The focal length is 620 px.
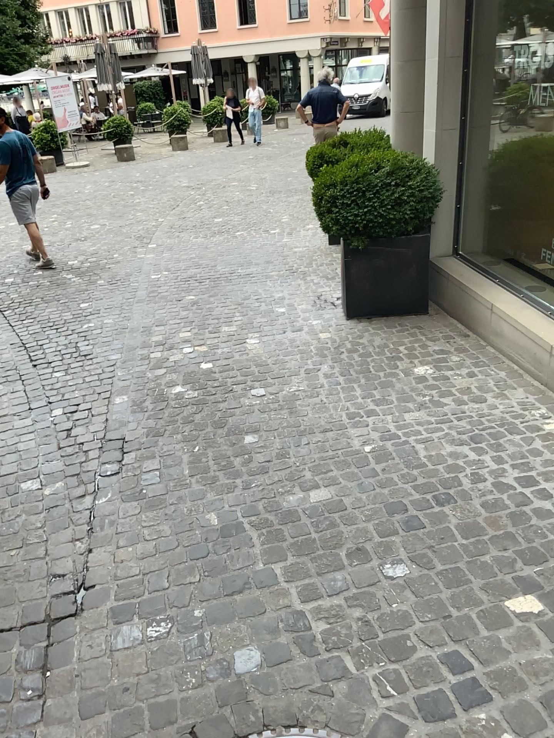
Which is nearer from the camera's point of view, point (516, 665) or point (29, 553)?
point (516, 665)

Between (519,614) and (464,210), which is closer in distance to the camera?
(519,614)

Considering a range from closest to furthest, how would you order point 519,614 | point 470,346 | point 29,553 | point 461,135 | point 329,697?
point 329,697 → point 519,614 → point 29,553 → point 470,346 → point 461,135

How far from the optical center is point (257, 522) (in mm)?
2480

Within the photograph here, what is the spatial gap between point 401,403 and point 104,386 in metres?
1.84

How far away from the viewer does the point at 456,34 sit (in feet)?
13.5

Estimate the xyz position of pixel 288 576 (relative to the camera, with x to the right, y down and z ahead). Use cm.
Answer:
(5, 76, 217)

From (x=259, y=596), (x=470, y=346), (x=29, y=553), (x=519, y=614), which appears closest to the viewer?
(x=519, y=614)

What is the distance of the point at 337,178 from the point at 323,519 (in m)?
2.69

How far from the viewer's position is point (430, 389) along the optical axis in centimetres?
338

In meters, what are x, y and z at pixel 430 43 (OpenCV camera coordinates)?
(1.05, -2.16, 4.18)

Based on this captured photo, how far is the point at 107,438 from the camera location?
325 cm

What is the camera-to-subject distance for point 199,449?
306 centimetres

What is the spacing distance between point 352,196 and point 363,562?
2.69 m

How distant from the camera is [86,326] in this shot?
489 centimetres

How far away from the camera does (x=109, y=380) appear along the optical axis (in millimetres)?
3928

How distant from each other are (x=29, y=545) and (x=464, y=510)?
1.73m

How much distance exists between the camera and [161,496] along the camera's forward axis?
2.71 metres

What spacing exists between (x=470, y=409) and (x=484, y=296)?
112cm

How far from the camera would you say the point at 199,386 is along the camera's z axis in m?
3.73

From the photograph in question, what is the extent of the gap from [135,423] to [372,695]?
6.69 feet

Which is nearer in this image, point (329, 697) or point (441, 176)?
point (329, 697)

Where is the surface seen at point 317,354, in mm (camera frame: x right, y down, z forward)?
(269, -41, 3986)
